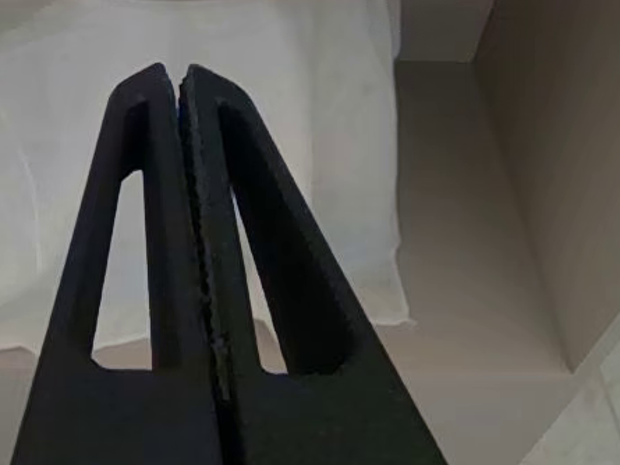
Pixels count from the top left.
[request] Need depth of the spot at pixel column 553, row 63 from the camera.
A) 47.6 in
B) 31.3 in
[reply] B) 31.3 in
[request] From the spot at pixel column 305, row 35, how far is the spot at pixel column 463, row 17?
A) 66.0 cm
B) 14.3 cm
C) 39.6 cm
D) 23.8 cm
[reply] C) 39.6 cm
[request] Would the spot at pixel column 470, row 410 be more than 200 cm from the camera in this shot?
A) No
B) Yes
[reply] A) No
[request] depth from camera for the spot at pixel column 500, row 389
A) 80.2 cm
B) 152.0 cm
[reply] A) 80.2 cm
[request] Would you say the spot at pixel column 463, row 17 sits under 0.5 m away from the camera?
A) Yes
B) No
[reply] B) No
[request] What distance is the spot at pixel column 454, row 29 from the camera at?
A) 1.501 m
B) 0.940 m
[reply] B) 0.940 m
